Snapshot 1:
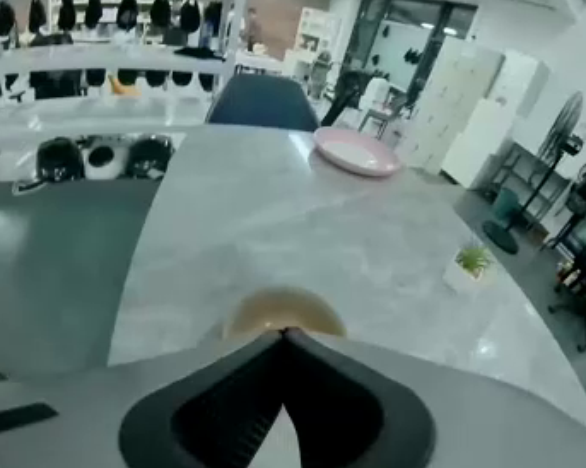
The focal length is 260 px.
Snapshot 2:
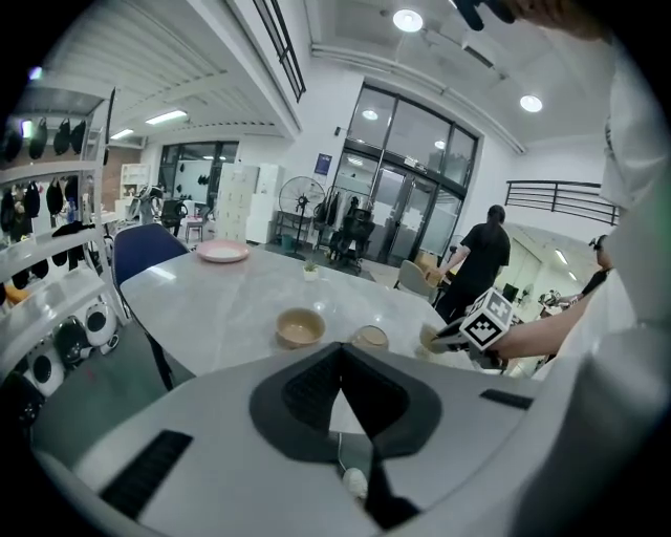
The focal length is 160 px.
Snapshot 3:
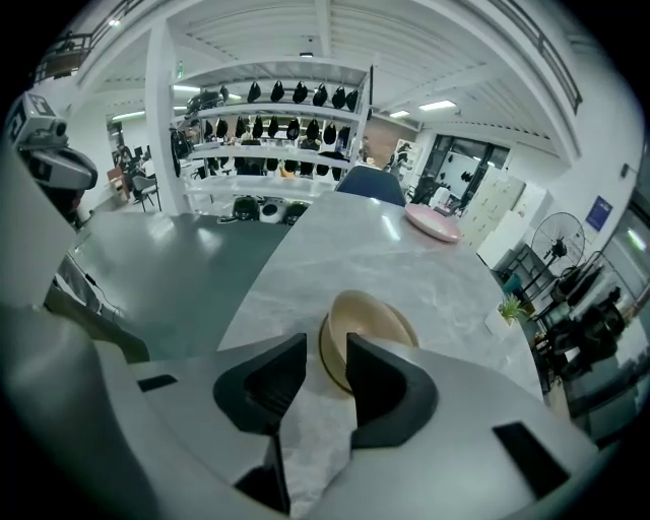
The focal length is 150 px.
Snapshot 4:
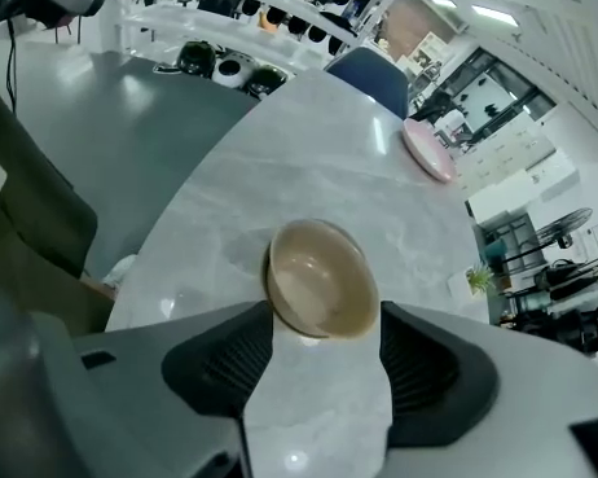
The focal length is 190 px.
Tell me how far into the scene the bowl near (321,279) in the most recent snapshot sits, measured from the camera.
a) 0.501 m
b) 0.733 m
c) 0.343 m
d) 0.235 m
d
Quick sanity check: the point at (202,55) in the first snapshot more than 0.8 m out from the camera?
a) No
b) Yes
b
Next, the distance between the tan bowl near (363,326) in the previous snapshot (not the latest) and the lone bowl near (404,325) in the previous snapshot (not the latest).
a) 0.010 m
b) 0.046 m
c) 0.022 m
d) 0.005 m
b
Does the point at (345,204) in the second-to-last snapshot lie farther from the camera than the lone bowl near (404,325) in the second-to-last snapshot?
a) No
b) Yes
b
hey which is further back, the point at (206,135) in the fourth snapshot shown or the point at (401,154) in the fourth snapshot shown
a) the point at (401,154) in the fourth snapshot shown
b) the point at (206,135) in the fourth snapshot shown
b
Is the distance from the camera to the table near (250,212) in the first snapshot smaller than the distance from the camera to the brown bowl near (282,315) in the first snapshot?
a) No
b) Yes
a
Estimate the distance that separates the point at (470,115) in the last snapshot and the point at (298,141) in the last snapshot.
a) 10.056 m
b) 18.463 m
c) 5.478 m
c
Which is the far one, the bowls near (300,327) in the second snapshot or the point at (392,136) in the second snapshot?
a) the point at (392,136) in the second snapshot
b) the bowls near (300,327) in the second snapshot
a
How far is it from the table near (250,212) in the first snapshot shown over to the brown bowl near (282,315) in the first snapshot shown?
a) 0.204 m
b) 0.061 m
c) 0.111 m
a
